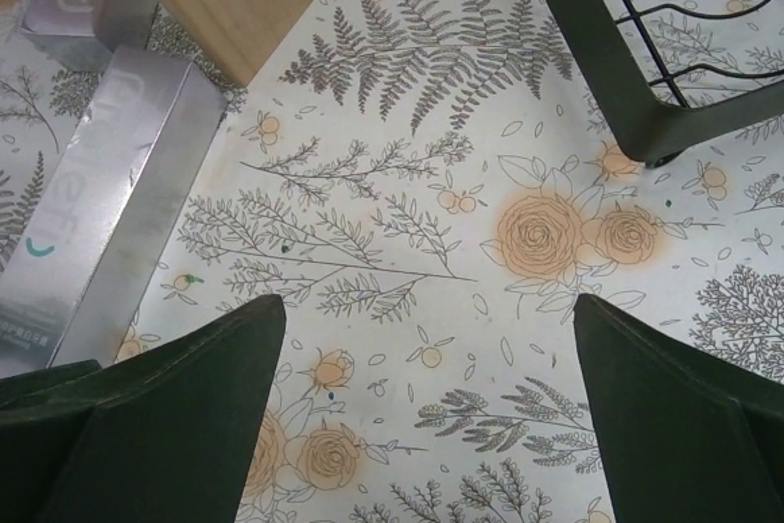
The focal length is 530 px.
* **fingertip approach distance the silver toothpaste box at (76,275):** 55 mm
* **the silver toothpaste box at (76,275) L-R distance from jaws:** Left: 156 mm
